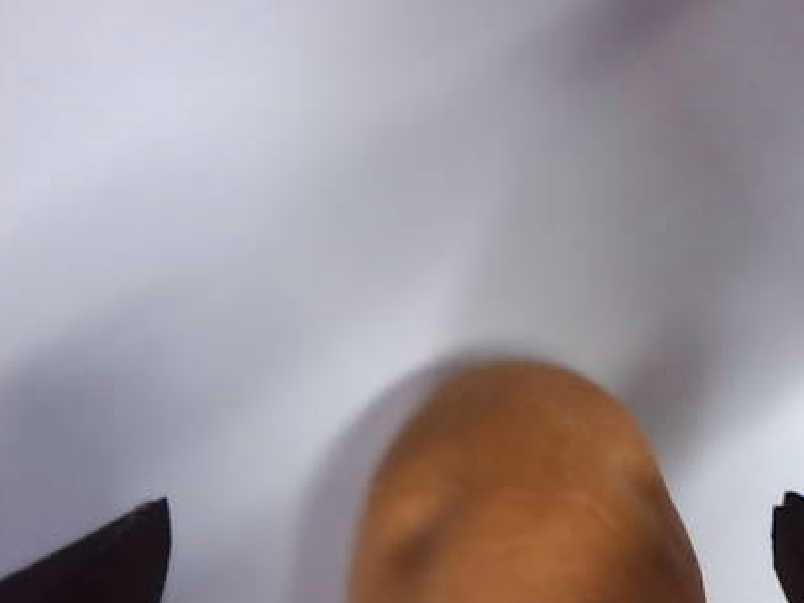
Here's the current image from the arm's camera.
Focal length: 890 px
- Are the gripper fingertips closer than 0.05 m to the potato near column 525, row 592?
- Yes
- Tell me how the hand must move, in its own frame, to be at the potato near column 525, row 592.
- Right: 0.008 m; down: 0.021 m; forward: 0.013 m
